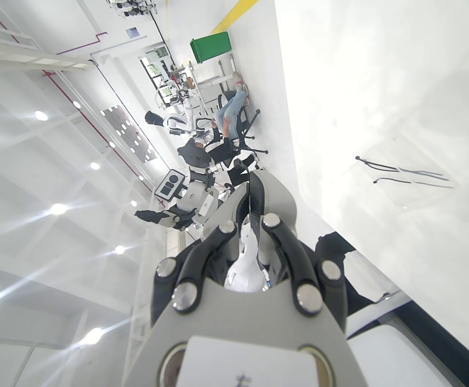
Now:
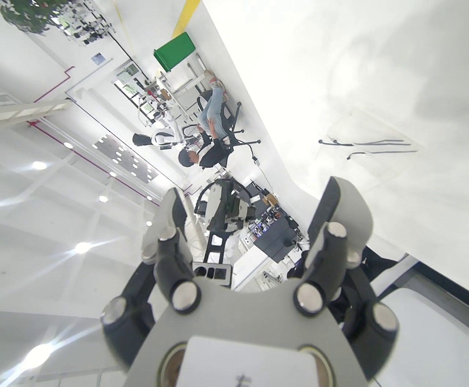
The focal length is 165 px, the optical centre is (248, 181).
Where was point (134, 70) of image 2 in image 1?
[164, 53]
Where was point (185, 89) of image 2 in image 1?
[211, 84]
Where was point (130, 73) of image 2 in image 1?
[159, 55]
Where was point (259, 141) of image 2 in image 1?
[267, 152]
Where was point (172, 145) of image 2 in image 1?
[180, 132]
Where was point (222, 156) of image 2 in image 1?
[228, 156]
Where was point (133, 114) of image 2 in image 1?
[150, 93]
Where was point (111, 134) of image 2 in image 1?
[123, 106]
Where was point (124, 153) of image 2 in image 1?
[129, 127]
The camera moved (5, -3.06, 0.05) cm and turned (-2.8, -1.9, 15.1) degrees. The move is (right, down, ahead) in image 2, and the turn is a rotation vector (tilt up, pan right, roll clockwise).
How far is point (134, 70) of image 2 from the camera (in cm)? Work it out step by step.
Match in image 1: (164, 53)
Lens distortion: small
With the camera's turn undone = (164, 53) rotated by (2.8, 1.9, -15.1) degrees = (136, 69)
Disparity in x = 136 − 134 = 2 px, too small to triangulate
Depth ≈ 470.4 cm
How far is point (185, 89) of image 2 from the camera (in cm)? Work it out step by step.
Match in image 1: (211, 84)
Lens distortion: small
With the camera's turn undone = (211, 84) rotated by (2.8, 1.9, -15.1) degrees = (190, 87)
Disparity in x = 190 − 185 = 5 px, too small to triangulate
Depth ≈ 240.6 cm
